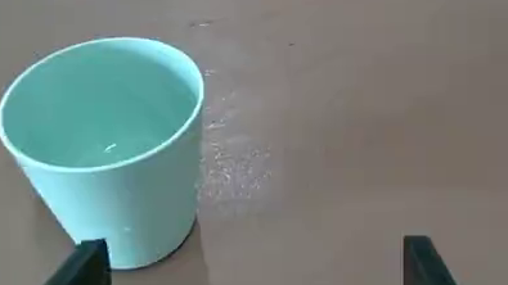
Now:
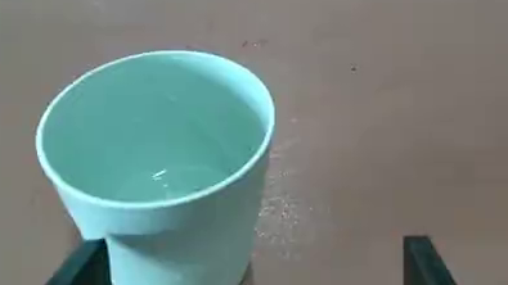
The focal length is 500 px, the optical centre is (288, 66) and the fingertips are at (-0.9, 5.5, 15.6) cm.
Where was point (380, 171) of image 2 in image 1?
[315, 136]
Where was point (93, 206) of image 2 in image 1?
[47, 170]
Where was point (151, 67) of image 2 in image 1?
[96, 53]
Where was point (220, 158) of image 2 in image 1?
[164, 129]
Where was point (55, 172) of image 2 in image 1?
[14, 145]
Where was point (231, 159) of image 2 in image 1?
[168, 129]
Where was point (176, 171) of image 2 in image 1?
[125, 142]
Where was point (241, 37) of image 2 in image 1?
[188, 18]
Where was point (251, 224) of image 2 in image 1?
[190, 184]
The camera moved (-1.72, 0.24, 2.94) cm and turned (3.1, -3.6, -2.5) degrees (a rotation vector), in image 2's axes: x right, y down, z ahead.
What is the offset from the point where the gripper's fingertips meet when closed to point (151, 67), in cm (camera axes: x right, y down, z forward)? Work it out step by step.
Match in image 1: (96, 53)
Lens distortion: small
With the camera's turn undone = (96, 53) rotated by (-3.1, 3.6, 2.5) degrees = (131, 73)
Shift in x = 131 − 151 = -20 px
Pixels from centre = 131 − 288 = -157 px
Depth = (focal length × move right − pixels from centre × move ahead) / shift = (500 × (-1.72) − (-157) × 2.94) / (-20) = (-860 − (-461.58)) / (-20) = -398.42 / (-20) = 19.9 cm
Right of the camera = (x − centre x) × depth / focal length = (151 − 288) × 19.9 / 500 = -5.5 cm
Down from the camera = (y − centre y) × depth / focal length = (67 − 66) × 19.9 / 500 = 0.0 cm
Offset = (right, down, depth) − fingertips = (-5.5, 0.0, 19.9) − (-0.9, 5.5, 15.6) = (-4.6, -5.5, 4.3) cm
Between the fingers? no
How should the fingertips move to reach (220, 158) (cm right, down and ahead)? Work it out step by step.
Match in image 1: (164, 129)
Lens distortion: small
With the camera's turn undone = (164, 129) rotated by (-3.1, 3.6, 2.5) degrees = (193, 151)
Shift in x = 193 − 220 = -27 px
Pixels from centre = 193 − 288 = -95 px
Depth = (focal length × move right − pixels from centre × move ahead) / shift = (500 × (-1.72) − (-95) × 2.94) / (-27) = (-860 − (-279.3)) / (-27) = -580.7 / (-27) = 21.5 cm
Right of the camera = (x − centre x) × depth / focal length = (220 − 288) × 21.5 / 500 = -2.9 cm
Down from the camera = (y − centre y) × depth / focal length = (158 − 66) × 21.5 / 500 = 4.0 cm
Offset = (right, down, depth) − fingertips = (-2.9, 4.0, 21.5) − (-0.9, 5.5, 15.6) = (-2.0, -1.5, 5.9) cm
Between the fingers? no
